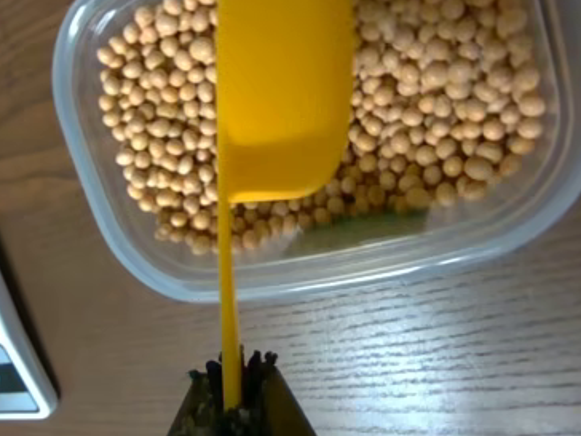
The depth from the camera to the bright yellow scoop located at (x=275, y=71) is 4.4 inches.
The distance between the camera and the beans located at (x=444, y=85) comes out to 6.5 inches.
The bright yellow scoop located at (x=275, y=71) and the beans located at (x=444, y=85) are 2.9 inches apart.
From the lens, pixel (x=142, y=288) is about 11.1 inches away.
